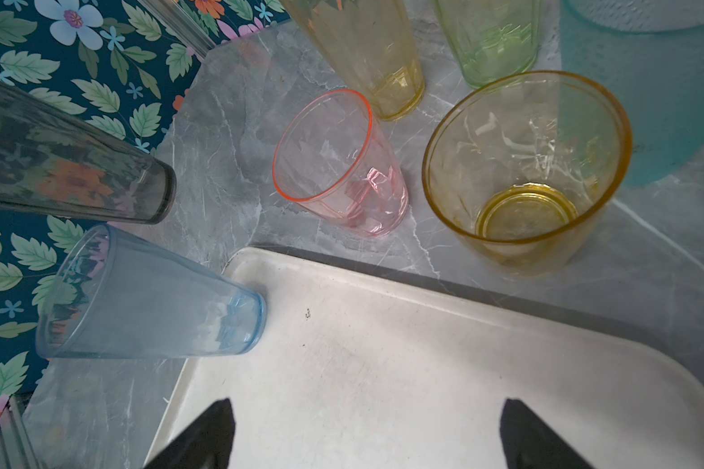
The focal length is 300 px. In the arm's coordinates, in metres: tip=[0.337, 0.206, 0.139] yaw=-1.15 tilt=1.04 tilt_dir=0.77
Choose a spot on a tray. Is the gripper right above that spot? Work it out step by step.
Tray: at (376, 380)
Going straight down, the gripper lands at: (458, 413)
Error right in the image ~ -0.056 m
Error up in the image ~ 0.021 m
Image right, in the arm's axes = (cos(yaw), sin(yaw)) = (cos(-1.15), sin(-1.15)) = (0.408, -0.913)
Image up, in the arm's axes = (-sin(yaw), cos(yaw)) = (0.913, 0.408)
Move = error right * image right + error up * image up = -0.056 * (0.408, -0.913) + 0.021 * (0.913, 0.408) = (-0.004, 0.060) m
Target = tip + move = (0.337, 0.206) + (-0.004, 0.060) = (0.333, 0.266) m
Length of the move = sqrt((-0.004)**2 + 0.060**2) = 0.060 m
Lined up (within 0.02 m)? 0.060 >= 0.02, so no
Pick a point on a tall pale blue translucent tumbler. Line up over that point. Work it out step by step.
Tall pale blue translucent tumbler: at (132, 301)
Going straight down, the gripper lands at: (458, 413)
Error right in the image ~ -0.167 m
Error up in the image ~ 0.060 m
Image right, in the arm's axes = (cos(yaw), sin(yaw)) = (cos(-1.15), sin(-1.15)) = (0.408, -0.913)
Image up, in the arm's axes = (-sin(yaw), cos(yaw)) = (0.913, 0.408)
Move = error right * image right + error up * image up = -0.167 * (0.408, -0.913) + 0.060 * (0.913, 0.408) = (-0.013, 0.177) m
Target = tip + move = (0.337, 0.206) + (-0.013, 0.177) = (0.324, 0.383) m
Length of the move = sqrt((-0.013)**2 + 0.177**2) = 0.177 m
Lined up already (within 0.02 m)? 0.177 >= 0.02, so no
